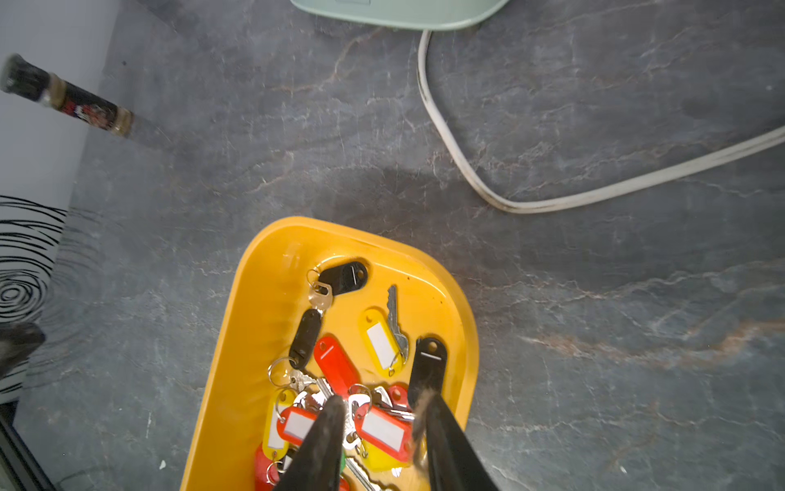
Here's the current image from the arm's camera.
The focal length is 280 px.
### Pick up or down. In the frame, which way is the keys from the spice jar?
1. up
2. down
2.

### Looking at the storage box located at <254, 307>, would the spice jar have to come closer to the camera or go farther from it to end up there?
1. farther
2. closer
2.

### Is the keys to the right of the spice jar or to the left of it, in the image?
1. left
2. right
2.

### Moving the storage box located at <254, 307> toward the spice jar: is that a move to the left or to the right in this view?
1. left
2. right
1.

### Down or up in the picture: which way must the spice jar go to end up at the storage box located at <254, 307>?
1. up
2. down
2.

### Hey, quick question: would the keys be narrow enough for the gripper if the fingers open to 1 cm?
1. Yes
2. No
2.

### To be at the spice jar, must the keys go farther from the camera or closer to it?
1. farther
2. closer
1.

